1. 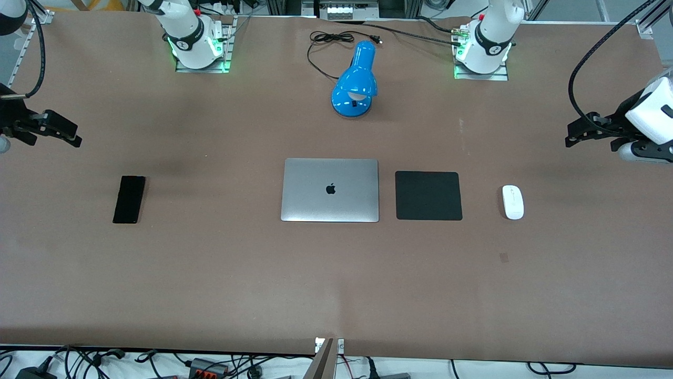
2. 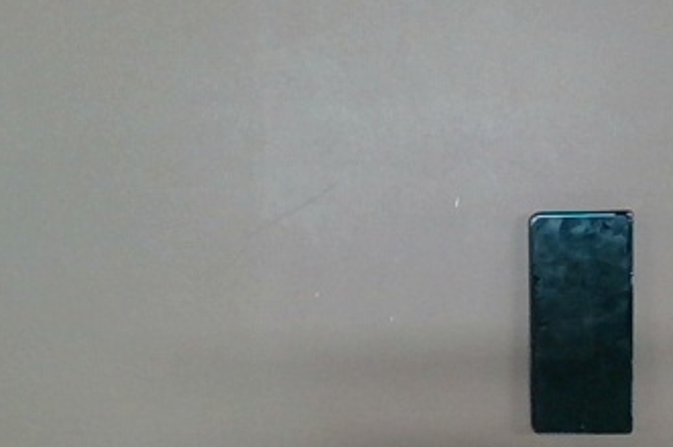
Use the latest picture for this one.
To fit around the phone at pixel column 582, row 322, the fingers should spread 7.2 cm.
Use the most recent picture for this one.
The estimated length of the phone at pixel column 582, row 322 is 15.6 cm.
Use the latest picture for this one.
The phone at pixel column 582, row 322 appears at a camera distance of 54.9 cm.
